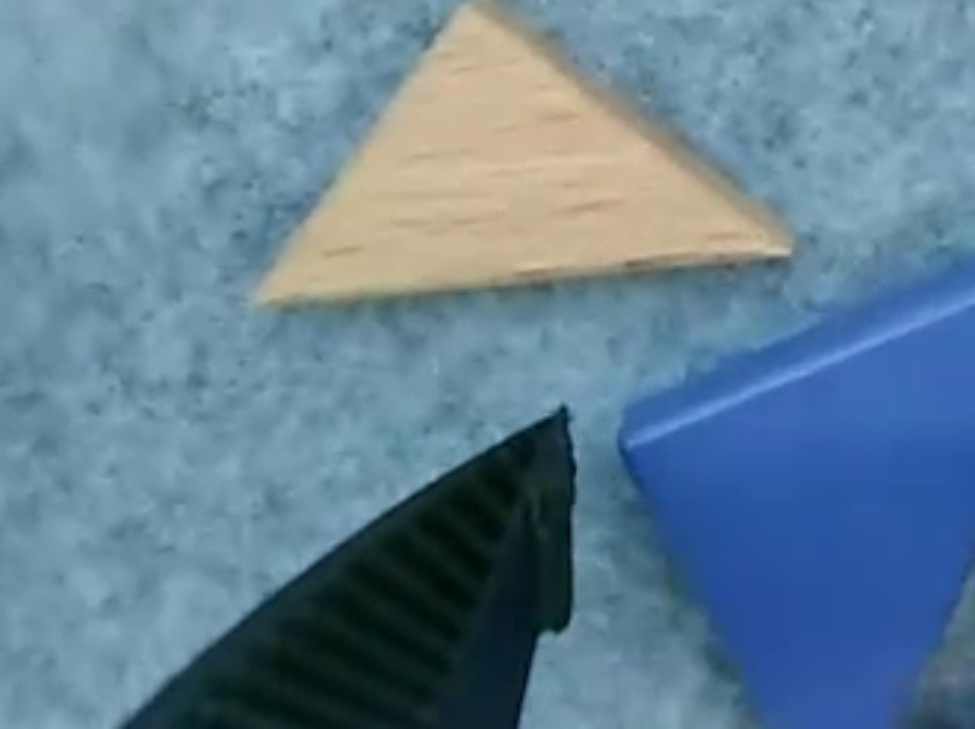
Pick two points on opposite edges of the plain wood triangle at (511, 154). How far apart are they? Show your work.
Actual size ≈ 2.4 cm
Edges: (496, 2), (524, 281)
Size in pixels = √((524 - 496)² + (281 - 2)²) = 280 px
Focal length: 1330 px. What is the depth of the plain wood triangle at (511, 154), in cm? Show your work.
Distance from the camera = focal length × actual size / size in pixels = 1330 × 2.4 / 280 = 11.4 cm
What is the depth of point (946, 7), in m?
0.112
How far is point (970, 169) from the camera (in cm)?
11.6
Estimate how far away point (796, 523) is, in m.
0.117
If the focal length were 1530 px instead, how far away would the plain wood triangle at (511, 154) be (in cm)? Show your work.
Distance from the camera = focal length × actual size / size in pixels = 1530 × 2.4 / 280 = 13.1 cm
